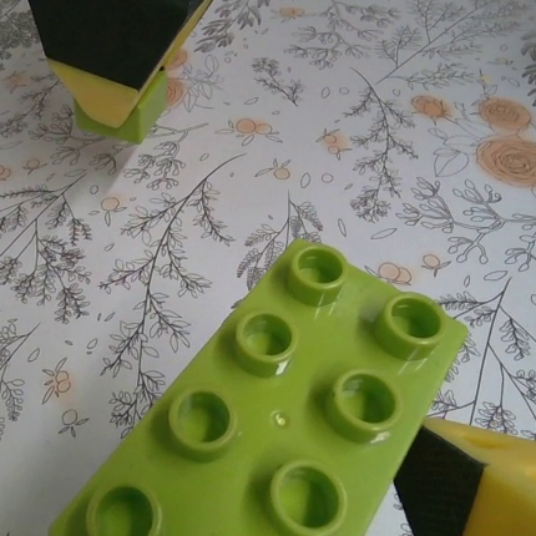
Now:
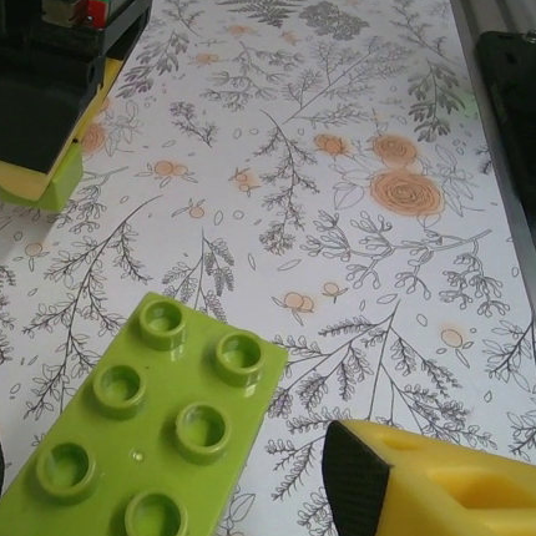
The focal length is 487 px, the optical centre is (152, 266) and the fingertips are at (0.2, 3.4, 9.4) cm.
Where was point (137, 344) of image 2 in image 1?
[283, 294]
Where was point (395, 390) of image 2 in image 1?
[506, 375]
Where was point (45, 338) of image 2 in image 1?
[122, 295]
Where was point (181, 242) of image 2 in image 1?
[265, 204]
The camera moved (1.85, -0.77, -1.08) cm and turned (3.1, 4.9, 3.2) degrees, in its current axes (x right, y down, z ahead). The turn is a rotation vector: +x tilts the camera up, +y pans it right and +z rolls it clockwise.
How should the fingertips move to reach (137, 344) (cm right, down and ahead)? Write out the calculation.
In image 1: (283, 294)
Lens distortion: small
Corrected for the turn = (283, 294) rotated by (-3.1, -4.9, -3.2) degrees = (242, 314)
Shift in x = 242 - 137 = 105 px
Pixels from centre = 242 - 152 = 90 px
Depth = (focal length · move right - pixels from centre · move ahead) / shift = (487 · 1.85 - 90 · (-1.08)) / 105 = (900.95 - (-97.2)) / 105 = 998.15 / 105 = 9.5 cm
Right of the camera = (x - centre x) · depth / focal length = (137 - 152) · 9.5 / 487 = -0.3 cm
Down from the camera = (y - centre y) · depth / focal length = (344 - 266) · 9.5 / 487 = 1.5 cm
From the fingertips = (right, down, depth) - fingertips = (-0.3, 1.5, 9.5) - (0.2, 3.4, 9.4) = (-0.5, -1.9, 0.1) cm
Between the fingers? maybe
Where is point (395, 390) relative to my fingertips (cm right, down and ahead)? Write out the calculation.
In image 1: (506, 375)
Lens distortion: small
Corrected for the turn = (506, 375) rotated by (-3.1, -4.9, -3.2) degrees = (456, 378)
Shift in x = 456 - 395 = 61 px
Pixels from centre = 456 - 152 = 304 px
Depth = (focal length · move right - pixels from centre · move ahead) / shift = (487 · 1.85 - 304 · (-1.08)) / 61 = (900.95 - (-328.32)) / 61 = 1229.27 / 61 = 20.2 cm
Right of the camera = (x - centre x) · depth / focal length = (395 - 152) · 20.2 / 487 = 10.1 cm
Down from the camera = (y - centre y) · depth / focal length = (390 - 266) · 20.2 / 487 = 5.1 cm
From the fingertips = (right, down, depth) - fingertips = (10.1, 5.1, 20.2) - (0.2, 3.4, 9.4) = (9.9, 1.7, 10.8) cm
Between the fingers? no
